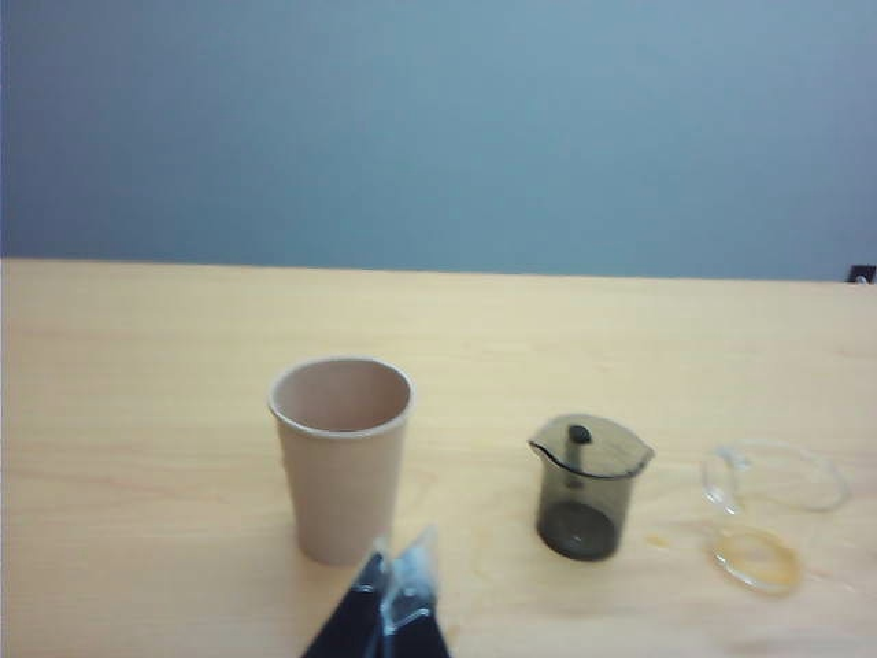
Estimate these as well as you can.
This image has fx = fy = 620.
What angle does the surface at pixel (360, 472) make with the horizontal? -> About 82 degrees.
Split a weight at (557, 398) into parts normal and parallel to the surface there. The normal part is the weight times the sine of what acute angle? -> About 90 degrees.
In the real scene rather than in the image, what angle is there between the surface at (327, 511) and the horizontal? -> About 83 degrees.
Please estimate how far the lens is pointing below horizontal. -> About 26 degrees.
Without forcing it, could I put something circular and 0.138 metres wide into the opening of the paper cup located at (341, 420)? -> No.
